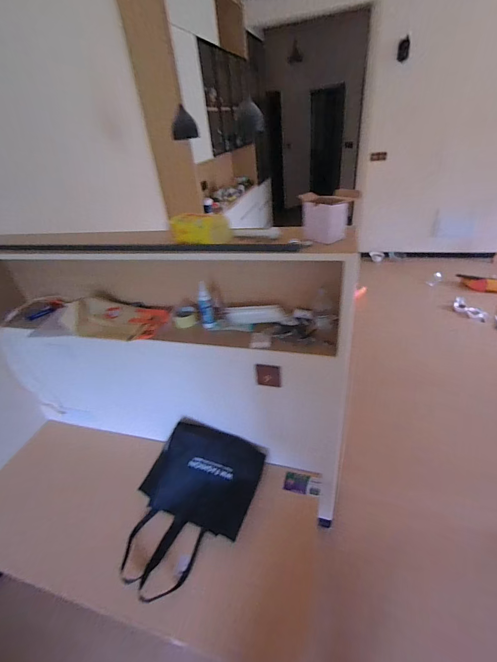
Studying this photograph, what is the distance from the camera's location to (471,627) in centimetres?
136.4

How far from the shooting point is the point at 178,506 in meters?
1.156

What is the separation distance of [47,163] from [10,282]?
20.99 inches

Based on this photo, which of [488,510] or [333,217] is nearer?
[333,217]

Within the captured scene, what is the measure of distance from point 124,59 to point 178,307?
1.818 m

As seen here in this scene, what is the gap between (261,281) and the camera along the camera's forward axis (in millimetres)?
1098

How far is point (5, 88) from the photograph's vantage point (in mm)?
1003

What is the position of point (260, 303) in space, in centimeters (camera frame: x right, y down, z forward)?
(4.4, -10.0, 111.5)

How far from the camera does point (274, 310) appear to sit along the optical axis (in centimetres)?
108.4

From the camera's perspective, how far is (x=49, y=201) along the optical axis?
128.9 centimetres

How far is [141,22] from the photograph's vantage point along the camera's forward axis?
5.768 ft

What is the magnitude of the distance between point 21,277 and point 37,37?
93.1cm

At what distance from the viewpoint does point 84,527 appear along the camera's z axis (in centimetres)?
128.0

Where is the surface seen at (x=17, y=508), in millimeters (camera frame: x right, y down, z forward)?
(-867, 666, 1146)

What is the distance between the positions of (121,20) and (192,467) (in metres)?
2.441

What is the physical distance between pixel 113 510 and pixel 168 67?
2485mm

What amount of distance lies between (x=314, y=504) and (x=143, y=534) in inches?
24.84

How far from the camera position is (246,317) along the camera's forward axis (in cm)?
109.5

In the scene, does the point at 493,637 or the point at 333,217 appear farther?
the point at 493,637

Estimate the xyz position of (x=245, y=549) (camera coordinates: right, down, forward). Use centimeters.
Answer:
(-0.9, 76.1, 106.2)

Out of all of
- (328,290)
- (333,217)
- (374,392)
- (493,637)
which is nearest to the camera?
(333,217)

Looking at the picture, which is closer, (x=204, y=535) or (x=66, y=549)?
(x=204, y=535)

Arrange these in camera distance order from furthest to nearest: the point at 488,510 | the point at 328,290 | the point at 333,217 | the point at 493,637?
1. the point at 488,510
2. the point at 493,637
3. the point at 328,290
4. the point at 333,217
